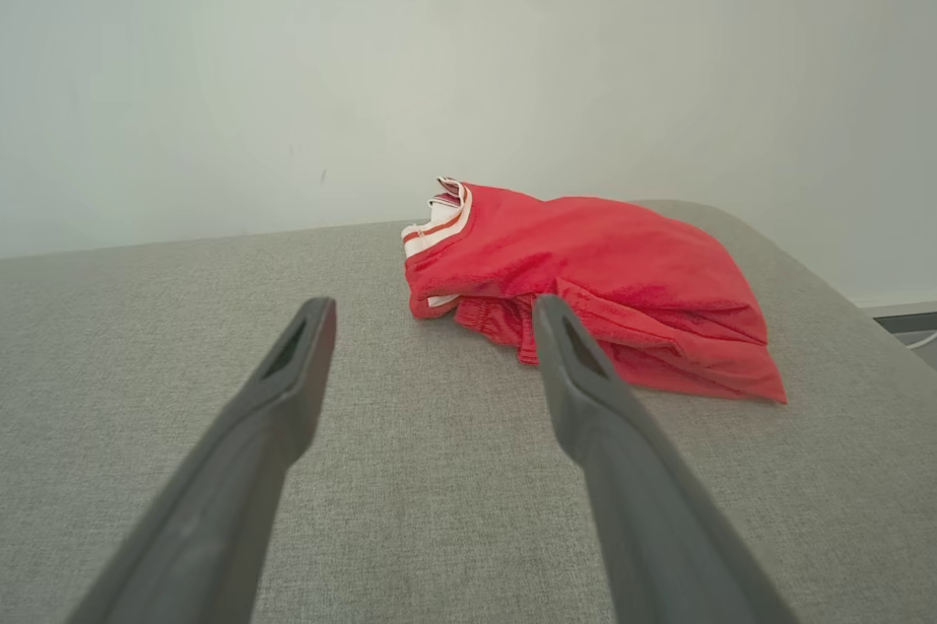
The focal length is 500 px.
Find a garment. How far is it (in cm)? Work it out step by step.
Location: (604, 284)
Opposite edges: (403, 248), (764, 320)
Size in the image = sqrt((764 - 403)^2 + (320 - 248)^2) = 368 px
Physical size ≈ 20.2 cm
Distance = focal length * physical size / size in the image = 500 * 20.2 / 368 = 27.4 cm
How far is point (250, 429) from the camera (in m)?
0.07
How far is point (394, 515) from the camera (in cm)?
21.6
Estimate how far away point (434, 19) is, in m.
0.52
